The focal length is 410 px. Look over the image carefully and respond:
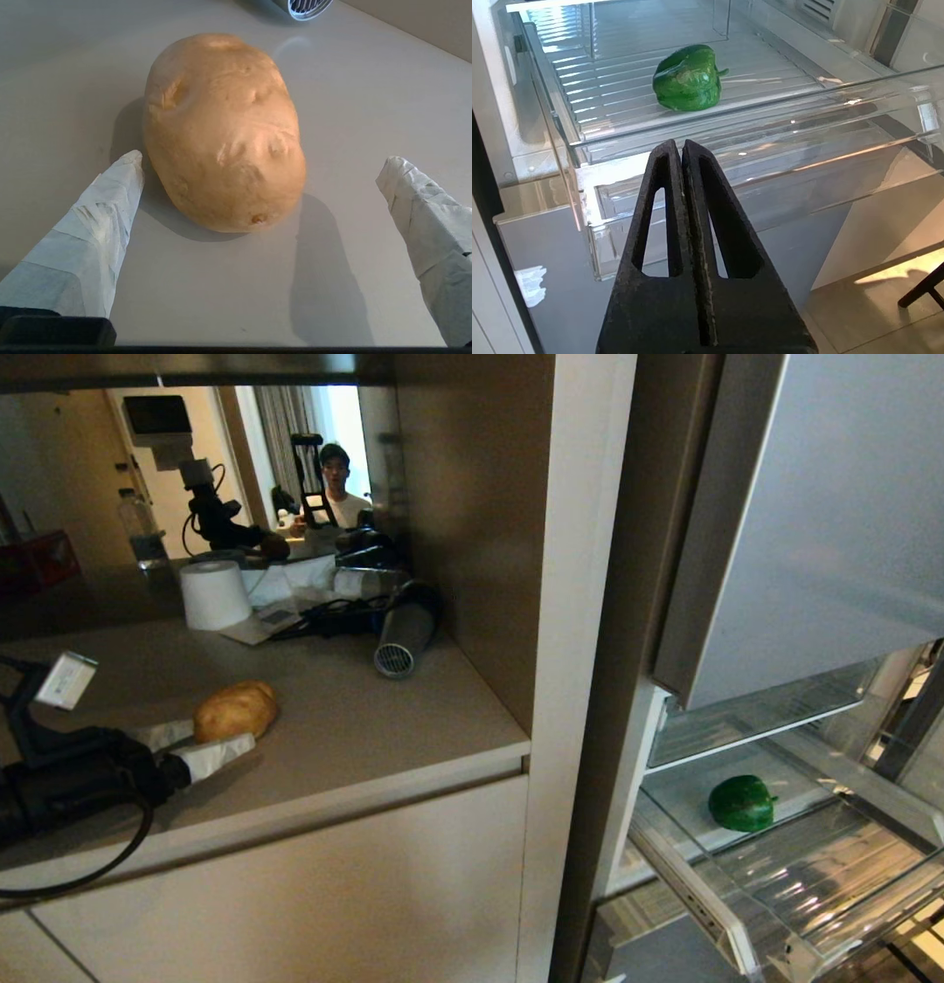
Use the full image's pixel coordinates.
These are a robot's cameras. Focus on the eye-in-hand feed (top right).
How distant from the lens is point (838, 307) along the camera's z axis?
1.34m

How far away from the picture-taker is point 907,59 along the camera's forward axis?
1.902ft

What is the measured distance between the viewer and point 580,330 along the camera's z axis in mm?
688

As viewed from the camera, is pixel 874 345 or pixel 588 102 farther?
pixel 874 345

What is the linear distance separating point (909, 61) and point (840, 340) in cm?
93.2

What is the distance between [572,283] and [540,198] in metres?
0.17

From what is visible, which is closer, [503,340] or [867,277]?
[503,340]

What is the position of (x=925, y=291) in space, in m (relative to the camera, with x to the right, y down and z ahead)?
(0.615, 0.329, 1.309)

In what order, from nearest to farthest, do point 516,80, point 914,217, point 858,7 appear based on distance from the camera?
point 516,80 → point 858,7 → point 914,217

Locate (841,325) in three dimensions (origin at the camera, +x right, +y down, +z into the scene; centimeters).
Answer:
(38.0, 43.5, 130.0)

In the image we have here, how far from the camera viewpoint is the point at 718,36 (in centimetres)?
72.9

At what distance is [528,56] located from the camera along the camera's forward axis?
43.6 centimetres

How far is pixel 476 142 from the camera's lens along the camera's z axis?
48.3 centimetres

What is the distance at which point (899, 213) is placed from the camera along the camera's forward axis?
116.6 centimetres

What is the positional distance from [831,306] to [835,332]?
0.08 m

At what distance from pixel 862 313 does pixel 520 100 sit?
1219 mm

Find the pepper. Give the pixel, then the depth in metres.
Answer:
[688,78], 0.505 metres

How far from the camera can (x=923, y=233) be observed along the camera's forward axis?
1.35 metres
